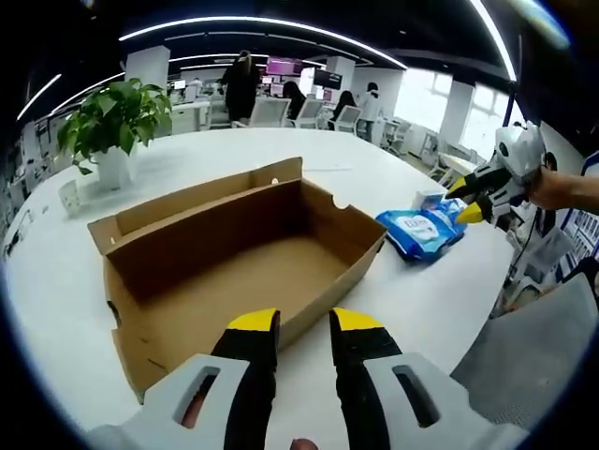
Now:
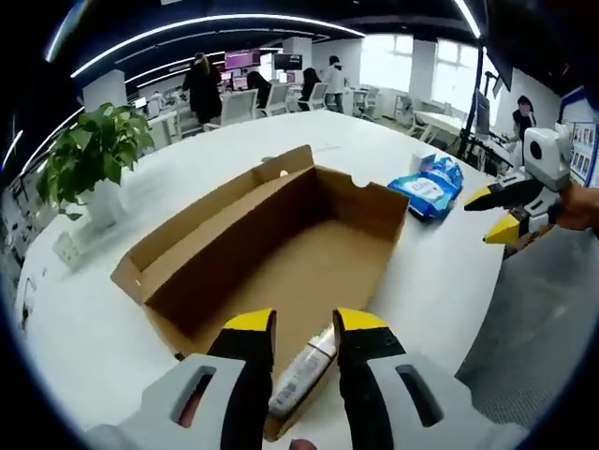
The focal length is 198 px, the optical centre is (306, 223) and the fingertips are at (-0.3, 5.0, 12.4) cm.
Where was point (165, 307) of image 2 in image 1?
[122, 265]
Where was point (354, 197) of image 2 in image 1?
[331, 217]
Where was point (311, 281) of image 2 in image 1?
[265, 289]
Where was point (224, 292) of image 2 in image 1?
[183, 273]
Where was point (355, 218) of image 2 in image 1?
[329, 239]
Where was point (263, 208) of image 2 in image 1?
[236, 205]
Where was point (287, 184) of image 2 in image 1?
[268, 189]
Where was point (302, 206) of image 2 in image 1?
[281, 216]
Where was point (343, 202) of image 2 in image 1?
[321, 221]
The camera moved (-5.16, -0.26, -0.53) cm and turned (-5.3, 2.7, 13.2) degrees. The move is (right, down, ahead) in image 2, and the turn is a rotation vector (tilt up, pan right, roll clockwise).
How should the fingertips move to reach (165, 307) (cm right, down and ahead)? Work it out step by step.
Match in image 1: (122, 265)
Lens distortion: too large to triangulate
Estimated depth ≈ 14.4 cm
Right of the camera ≈ -13.8 cm
Down from the camera ≈ 8.3 cm
From the fingertips = (right, down, depth) - fingertips = (-13.8, 8.3, 14.4) - (-0.3, 5.0, 12.4) = (-13.5, 3.3, 2.0) cm
Would the fingertips close on that exact spot? no
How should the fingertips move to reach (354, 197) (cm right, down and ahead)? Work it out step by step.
Match in image 1: (331, 217)
Lens distortion: small
Without the rotation = (331, 217) rotated by (5.3, -2.7, -13.2) degrees = (318, 194)
Parallax in x = 318 - 354 = -36 px
Pixels from centre = 318 - 306 = 12 px
Depth = (focal length × move right - pixels from centre × move ahead) / parallax = (198 × (-5.16) - 12 × (-0.53)) / (-36) = (-1021.68 - (-6.36)) / (-36) = -1015.32 / (-36) = 28.2 cm
Right of the camera = (x - centre x) × depth / focal length = (354 - 306) × 28.2 / 198 = 6.8 cm
Down from the camera = (y - centre y) × depth / focal length = (197 - 223) × 28.2 / 198 = -3.7 cm
From the fingertips = (right, down, depth) - fingertips = (6.8, -3.7, 28.2) - (-0.3, 5.0, 12.4) = (7.1, -8.7, 15.8) cm
Would the fingertips close on that exact spot? no
